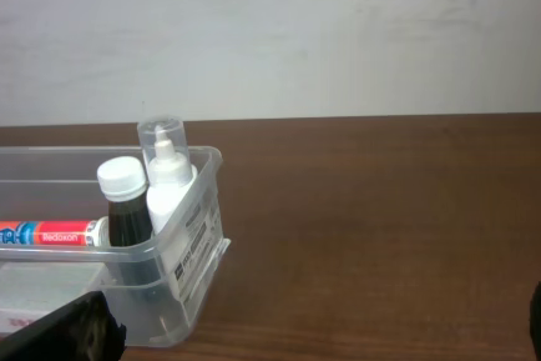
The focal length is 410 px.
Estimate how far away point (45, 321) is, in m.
0.07
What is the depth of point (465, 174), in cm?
45.1
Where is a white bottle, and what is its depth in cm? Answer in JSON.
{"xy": [171, 170], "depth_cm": 27.5}
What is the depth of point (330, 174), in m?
0.47
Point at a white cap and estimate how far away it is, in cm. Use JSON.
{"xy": [121, 171], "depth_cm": 27.3}
